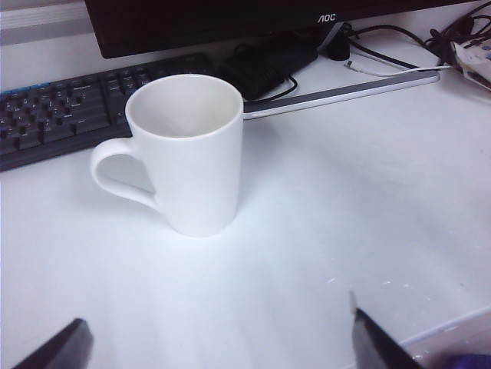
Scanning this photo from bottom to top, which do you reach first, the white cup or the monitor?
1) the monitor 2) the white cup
2

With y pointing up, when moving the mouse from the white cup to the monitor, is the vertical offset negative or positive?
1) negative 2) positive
2

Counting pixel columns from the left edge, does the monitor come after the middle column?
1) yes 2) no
2

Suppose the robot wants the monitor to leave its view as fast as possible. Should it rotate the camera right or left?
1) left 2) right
2

